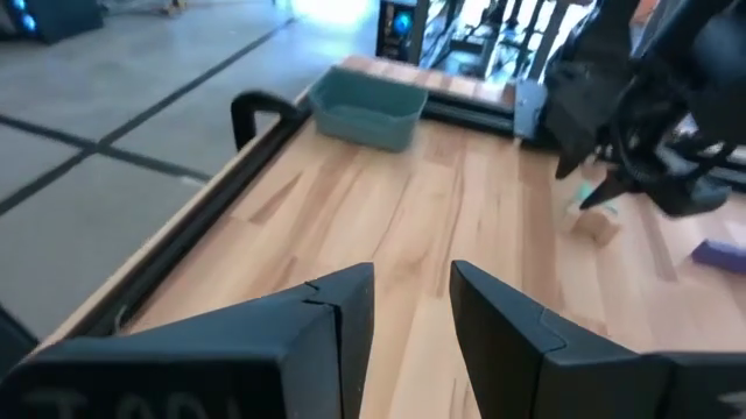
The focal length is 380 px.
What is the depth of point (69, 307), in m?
1.211
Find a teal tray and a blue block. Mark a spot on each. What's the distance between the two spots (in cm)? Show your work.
Teal tray: at (366, 106), depth: about 57.4 cm
Blue block: at (720, 255), depth: about 41.4 cm
Offset in the image plane: about 44.8 cm
Depth offset = 57.4 - 41.4 = 16.0 cm
Total distance = sqrt(offset in the image plane^2 + depth offset^2) = sqrt(44.8^2 + 16.0^2) = 47.6 cm
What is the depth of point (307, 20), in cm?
339.5
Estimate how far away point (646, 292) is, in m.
0.387
